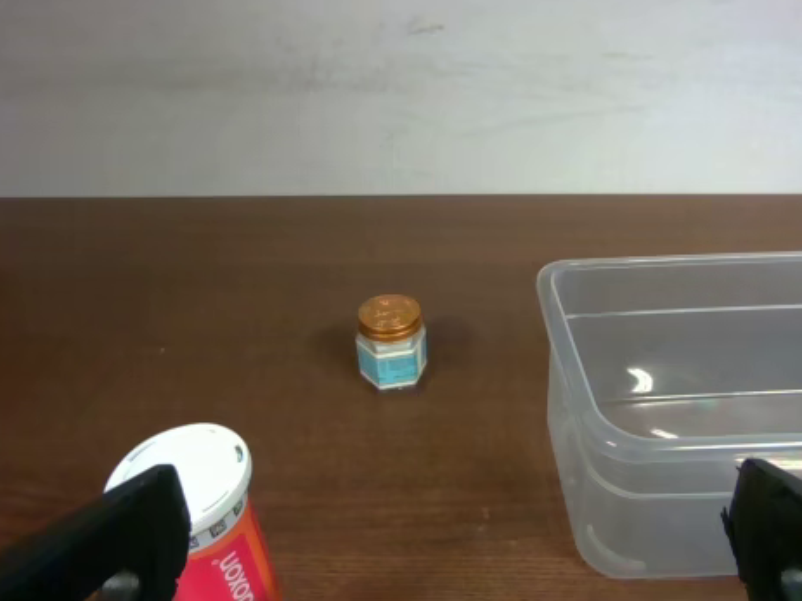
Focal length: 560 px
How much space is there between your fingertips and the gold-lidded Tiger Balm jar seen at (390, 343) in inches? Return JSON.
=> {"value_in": 9.8}
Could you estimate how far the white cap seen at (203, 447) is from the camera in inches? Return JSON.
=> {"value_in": 6.4}
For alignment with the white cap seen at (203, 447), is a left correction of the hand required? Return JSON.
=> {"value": true}
